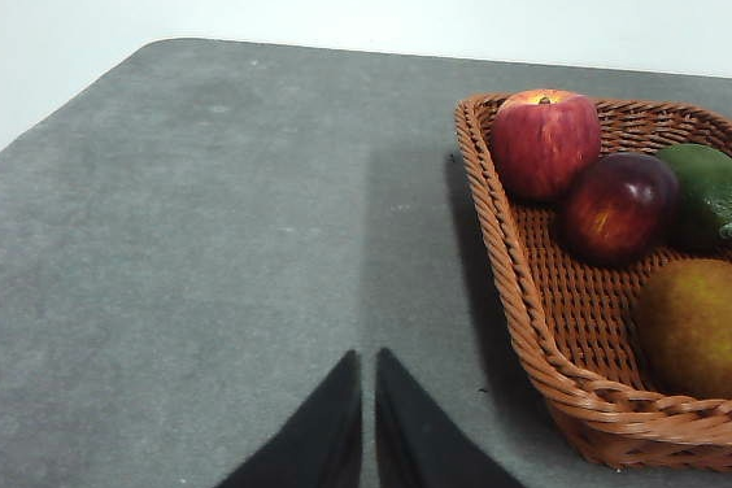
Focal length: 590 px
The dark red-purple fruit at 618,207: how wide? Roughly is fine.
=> Approx. 57 millimetres
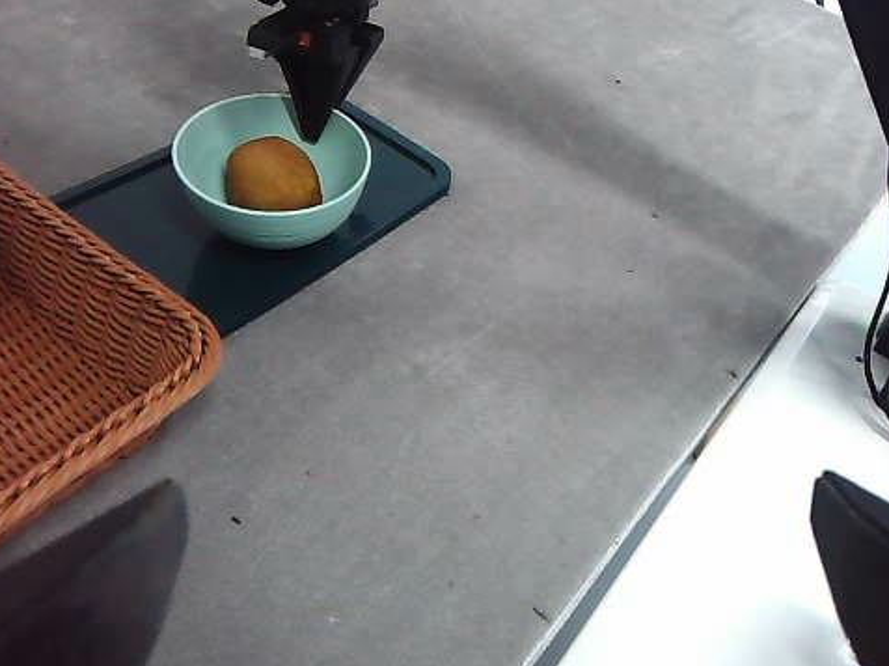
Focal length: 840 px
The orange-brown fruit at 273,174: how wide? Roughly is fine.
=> Approx. 57 millimetres
